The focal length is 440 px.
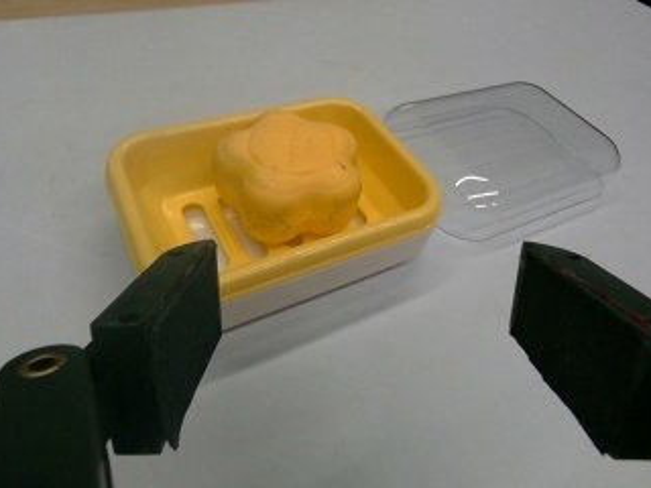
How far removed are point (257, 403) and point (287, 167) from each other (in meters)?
0.09

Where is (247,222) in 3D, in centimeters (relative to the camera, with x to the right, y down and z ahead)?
(-3.2, -0.9, 17.9)

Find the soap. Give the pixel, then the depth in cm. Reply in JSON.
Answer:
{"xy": [289, 175], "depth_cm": 17.3}

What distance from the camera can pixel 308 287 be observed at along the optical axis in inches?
6.80

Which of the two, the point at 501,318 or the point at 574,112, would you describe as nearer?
the point at 501,318

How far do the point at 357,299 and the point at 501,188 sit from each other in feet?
0.41

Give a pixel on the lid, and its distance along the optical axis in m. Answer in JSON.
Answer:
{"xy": [503, 153], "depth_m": 0.281}

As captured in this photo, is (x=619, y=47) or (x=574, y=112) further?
(x=619, y=47)

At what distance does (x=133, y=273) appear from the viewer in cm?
18.8

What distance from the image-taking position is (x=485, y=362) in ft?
0.60

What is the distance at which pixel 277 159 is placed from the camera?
17.7cm

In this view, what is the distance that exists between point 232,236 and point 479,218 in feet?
0.43

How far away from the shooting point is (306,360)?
0.17 m

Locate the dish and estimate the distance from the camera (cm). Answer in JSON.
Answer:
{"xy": [192, 173], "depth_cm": 20.8}

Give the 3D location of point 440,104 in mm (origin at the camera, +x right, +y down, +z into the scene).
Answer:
(80, -97, 308)

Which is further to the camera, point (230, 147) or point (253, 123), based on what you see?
point (253, 123)

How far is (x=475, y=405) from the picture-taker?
0.17 metres

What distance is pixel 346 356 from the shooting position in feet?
0.58

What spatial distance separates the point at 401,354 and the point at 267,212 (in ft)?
0.26

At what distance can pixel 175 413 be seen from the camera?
0.239 ft
